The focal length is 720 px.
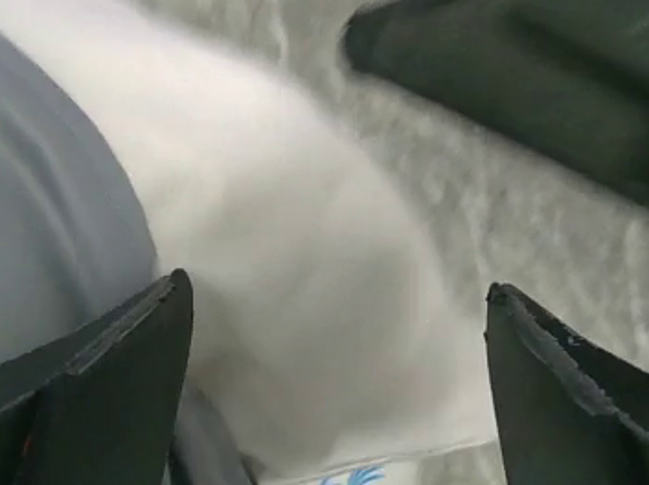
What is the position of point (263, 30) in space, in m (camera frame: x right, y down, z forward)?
(-0.037, -0.131, 0.441)

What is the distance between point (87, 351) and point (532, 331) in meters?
0.07

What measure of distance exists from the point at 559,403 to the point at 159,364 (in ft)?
0.23

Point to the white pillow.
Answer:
[278,243]

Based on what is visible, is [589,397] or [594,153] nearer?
[589,397]

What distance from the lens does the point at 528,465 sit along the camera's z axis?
0.11 meters

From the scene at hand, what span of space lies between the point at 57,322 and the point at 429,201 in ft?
0.98

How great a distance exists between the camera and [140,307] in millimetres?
126

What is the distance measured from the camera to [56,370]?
96mm

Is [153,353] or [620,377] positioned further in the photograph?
[153,353]

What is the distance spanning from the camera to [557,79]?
144 millimetres

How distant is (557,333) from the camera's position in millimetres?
112

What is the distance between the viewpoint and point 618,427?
75 millimetres

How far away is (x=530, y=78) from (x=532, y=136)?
12mm

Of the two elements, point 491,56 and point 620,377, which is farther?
point 491,56

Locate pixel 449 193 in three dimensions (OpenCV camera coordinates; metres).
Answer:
(0.082, -0.032, 0.466)

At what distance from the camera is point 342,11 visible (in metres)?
0.47

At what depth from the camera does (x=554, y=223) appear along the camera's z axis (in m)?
0.50
